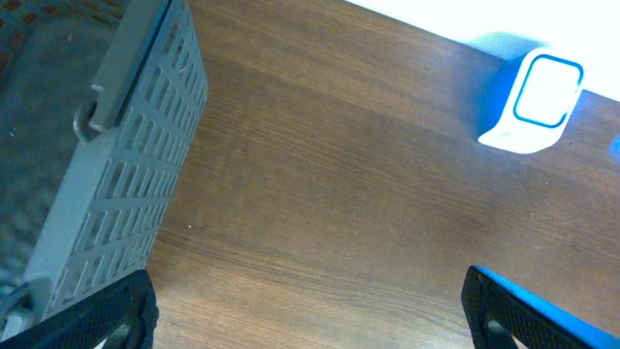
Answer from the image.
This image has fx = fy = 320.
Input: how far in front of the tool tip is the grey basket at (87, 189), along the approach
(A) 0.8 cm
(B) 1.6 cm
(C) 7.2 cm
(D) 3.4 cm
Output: (C) 7.2 cm
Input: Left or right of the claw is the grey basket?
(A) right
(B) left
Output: (B) left
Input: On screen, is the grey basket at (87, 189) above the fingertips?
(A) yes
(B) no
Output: (A) yes
